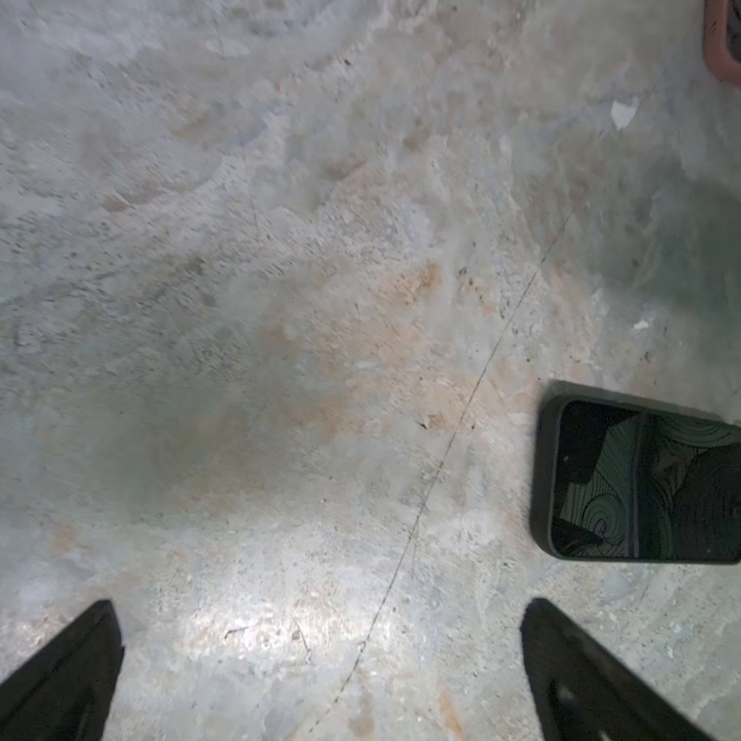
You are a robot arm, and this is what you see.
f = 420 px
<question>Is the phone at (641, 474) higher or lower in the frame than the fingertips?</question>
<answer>higher</answer>
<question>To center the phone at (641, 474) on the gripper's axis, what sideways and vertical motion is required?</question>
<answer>172 mm right, then 50 mm down</answer>
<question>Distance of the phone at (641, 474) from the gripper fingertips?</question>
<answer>around 210 mm</answer>
